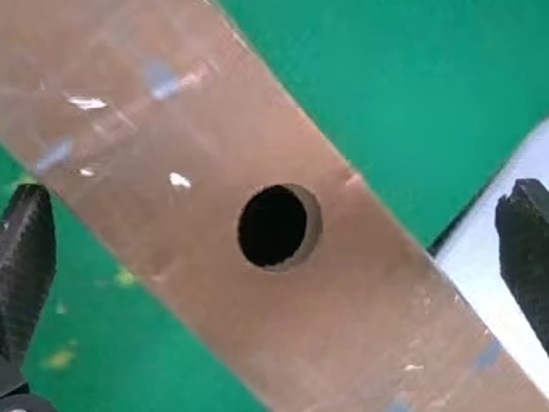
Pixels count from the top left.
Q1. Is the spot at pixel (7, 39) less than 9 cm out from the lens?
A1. no

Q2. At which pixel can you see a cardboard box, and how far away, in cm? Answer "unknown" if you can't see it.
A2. (190, 234), 16.2 cm

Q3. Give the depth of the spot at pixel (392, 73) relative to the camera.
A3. approx. 43.3 cm

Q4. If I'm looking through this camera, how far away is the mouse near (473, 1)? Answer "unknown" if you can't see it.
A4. unknown

